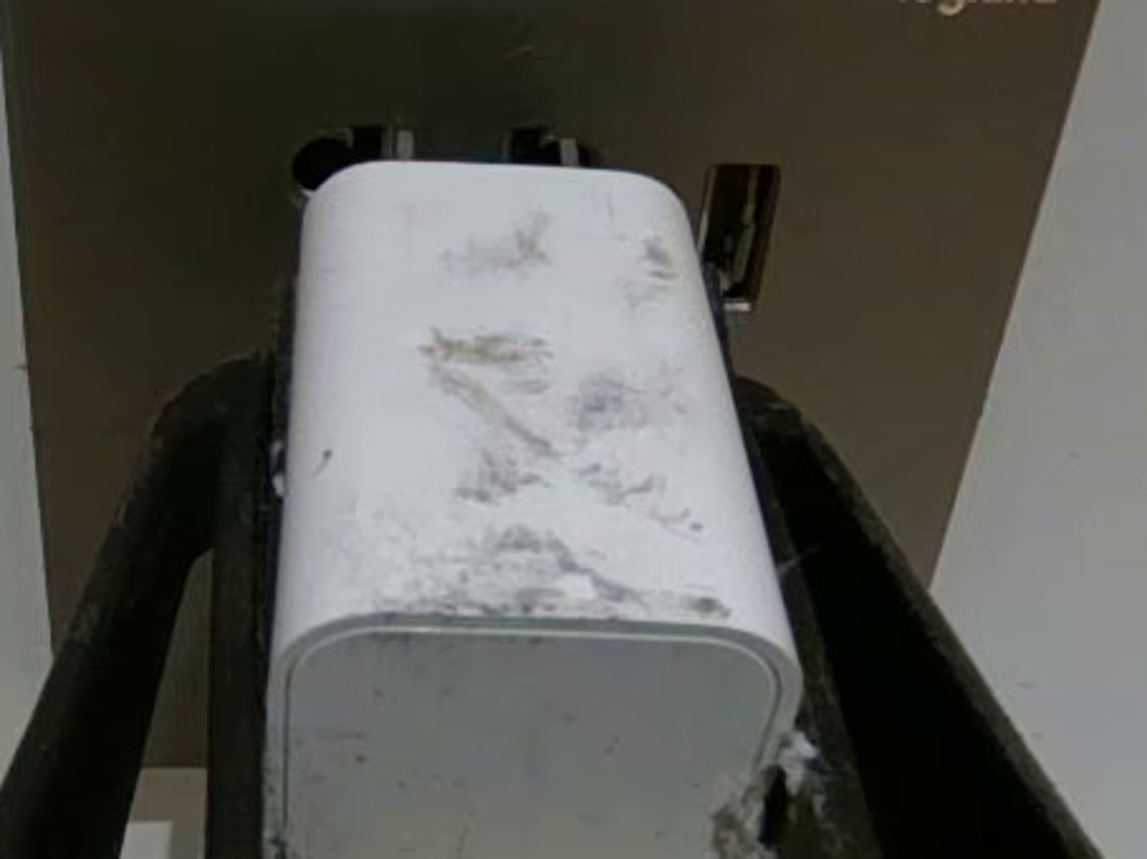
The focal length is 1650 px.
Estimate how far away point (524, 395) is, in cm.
10.5
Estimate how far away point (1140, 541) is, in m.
0.165
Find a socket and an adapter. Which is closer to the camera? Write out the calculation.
Socket: pixel (536, 64), depth ~ 12.7 cm
Adapter: pixel (526, 642), depth ~ 9.4 cm
Comparison: 9.4 < 12.7
Answer: adapter
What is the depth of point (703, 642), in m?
0.094
